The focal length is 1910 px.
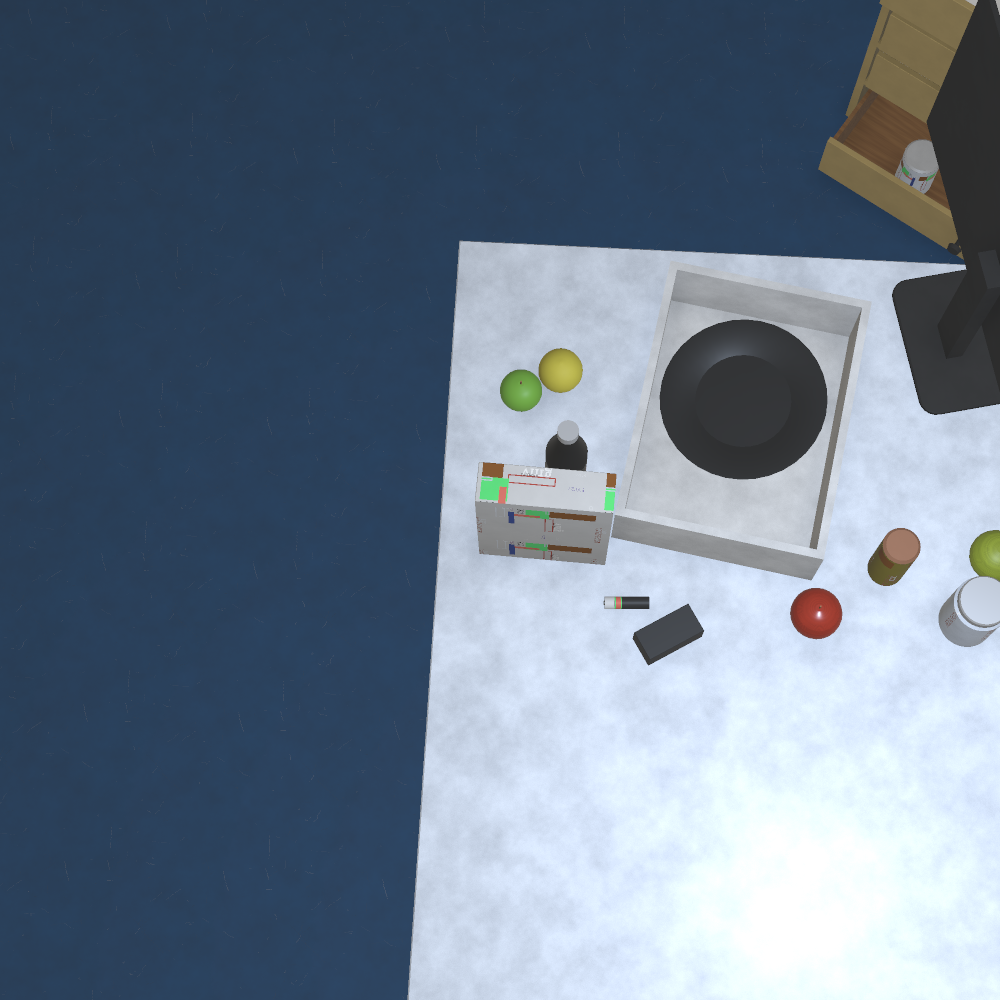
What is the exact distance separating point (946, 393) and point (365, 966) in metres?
1.46

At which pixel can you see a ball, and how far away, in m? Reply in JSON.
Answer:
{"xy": [560, 370], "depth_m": 2.823}

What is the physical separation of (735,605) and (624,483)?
0.832ft

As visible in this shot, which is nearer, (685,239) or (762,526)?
(762,526)

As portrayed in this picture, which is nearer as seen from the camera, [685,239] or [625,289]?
[625,289]

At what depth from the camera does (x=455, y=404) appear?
2878 mm

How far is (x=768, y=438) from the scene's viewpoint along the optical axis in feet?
9.06

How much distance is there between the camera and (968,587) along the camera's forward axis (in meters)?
2.65

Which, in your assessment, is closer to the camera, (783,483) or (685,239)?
(783,483)

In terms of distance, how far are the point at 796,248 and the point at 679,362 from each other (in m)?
1.10

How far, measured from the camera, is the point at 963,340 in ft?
9.22

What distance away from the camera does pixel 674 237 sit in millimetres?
3813

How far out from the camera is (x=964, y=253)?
2.79 metres

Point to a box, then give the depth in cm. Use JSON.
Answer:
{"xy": [544, 512], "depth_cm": 256.9}

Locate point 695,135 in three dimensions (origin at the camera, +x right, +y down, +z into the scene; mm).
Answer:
(398, -742, 3877)

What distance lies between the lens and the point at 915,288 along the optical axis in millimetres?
2912

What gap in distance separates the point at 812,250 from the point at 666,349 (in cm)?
101.4

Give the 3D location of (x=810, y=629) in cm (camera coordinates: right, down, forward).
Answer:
(44.3, 18.5, 271.7)

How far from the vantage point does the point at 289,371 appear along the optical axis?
3742mm
